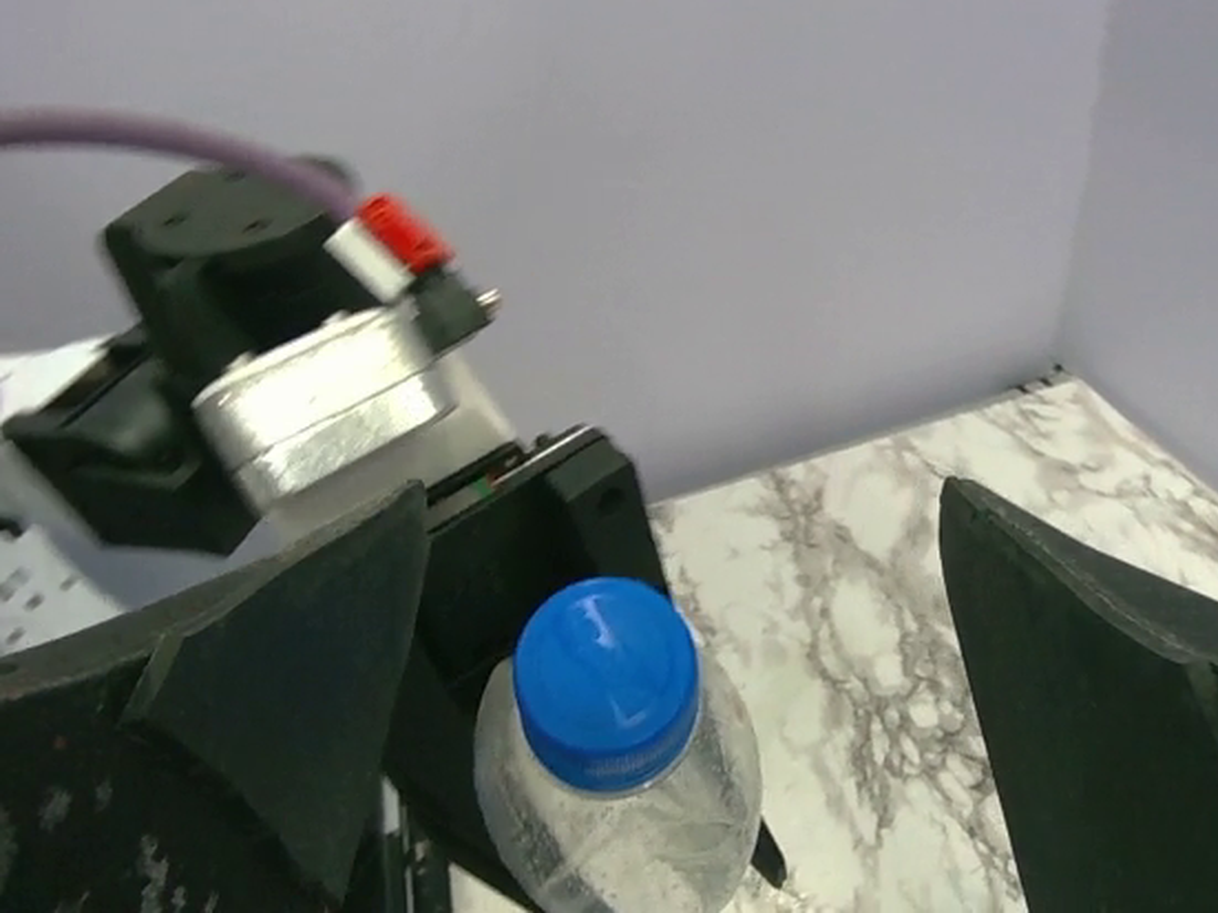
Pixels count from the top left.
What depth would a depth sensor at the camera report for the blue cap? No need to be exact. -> 13 centimetres
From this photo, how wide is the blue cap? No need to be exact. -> 3 centimetres
